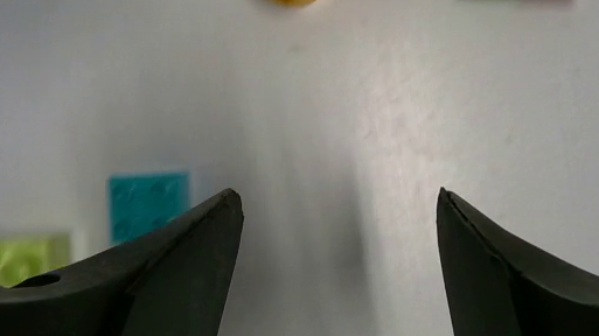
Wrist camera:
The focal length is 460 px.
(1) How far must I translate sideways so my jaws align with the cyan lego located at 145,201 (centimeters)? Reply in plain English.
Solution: 9.1 cm to the left.
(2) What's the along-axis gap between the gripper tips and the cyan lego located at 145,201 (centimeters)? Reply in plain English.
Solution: Looks like 3.1 cm.
